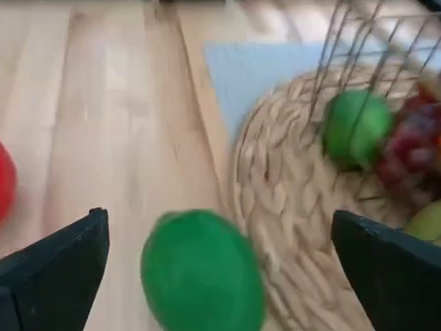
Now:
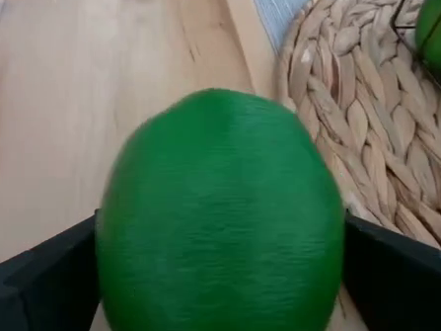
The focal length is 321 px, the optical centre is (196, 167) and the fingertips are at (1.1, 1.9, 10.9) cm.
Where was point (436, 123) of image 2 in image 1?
[332, 192]
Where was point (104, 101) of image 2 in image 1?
[122, 191]
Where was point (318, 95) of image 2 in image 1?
[255, 179]
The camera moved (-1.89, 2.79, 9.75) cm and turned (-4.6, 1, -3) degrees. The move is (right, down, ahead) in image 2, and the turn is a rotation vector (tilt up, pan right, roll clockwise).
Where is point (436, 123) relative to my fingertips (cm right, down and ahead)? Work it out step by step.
Match in image 1: (332, 192)
Lens distortion: small
With the camera's turn undone = (332, 192) rotated by (4.6, -1, 3) degrees = (324, 173)
Disparity in x = 324 − 436 = -112 px
Pixels from centre = 324 − 196 = 128 px
Depth = (focal length × move right − pixels from centre × move ahead) / disparity = (321 × (-1.89) − 128 × 9.75) / (-112) = (-606.69 − 1248) / (-112) = -1854.69 / (-112) = 16.6 cm
Right of the camera ≈ 12.6 cm
Down from the camera ≈ -2.3 cm
From the fingertips = (right, down, depth) − fingertips = (12.6, -2.3, 16.6) − (1.1, 1.9, 10.9) = (11.5, -4.2, 5.7) cm
Would the fingertips close on that exact spot? no
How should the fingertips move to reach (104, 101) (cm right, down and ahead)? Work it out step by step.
Match in image 1: (122, 191)
Lens distortion: small
With the camera's turn undone = (122, 191) rotated by (4.6, -1, 3) degrees = (116, 161)
Disparity in y = 161 − 101 = 60 px
Pixels from centre = 161 − 167 = -6 px
Depth = (focal length × move down − pixels from centre × move ahead) / disparity = (321 × 2.79 − (-6) × 9.75) / 60 = (895.59 − (-58.5)) / 60 = 954.09 / 60 = 15.9 cm
Right of the camera = (x − centre x) × depth / focal length = (104 − 196) × 15.9 / 321 = -4.6 cm
Down from the camera = (y − centre y) × depth / focal length = (101 − 167) × 15.9 / 321 = -3.3 cm
From the fingertips = (right, down, depth) − fingertips = (-4.6, -3.3, 15.9) − (1.1, 1.9, 10.9) = (-5.7, -5.2, 5.0) cm
Would the fingertips close on that exact spot? no
